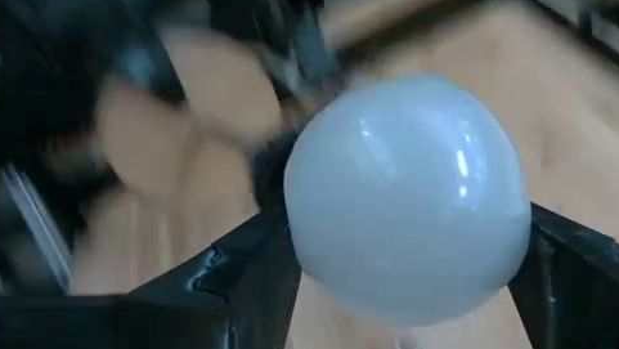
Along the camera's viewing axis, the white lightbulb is 82 mm out.
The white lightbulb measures 50 mm across.
